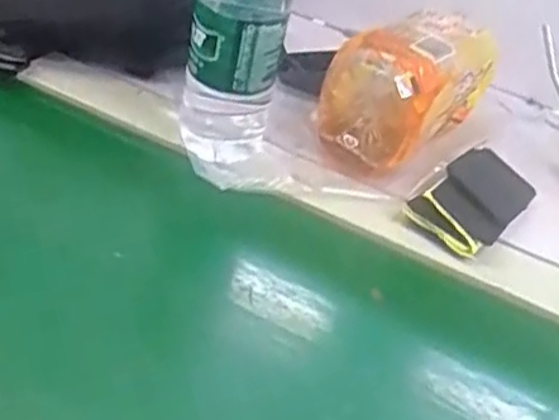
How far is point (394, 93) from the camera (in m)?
0.530
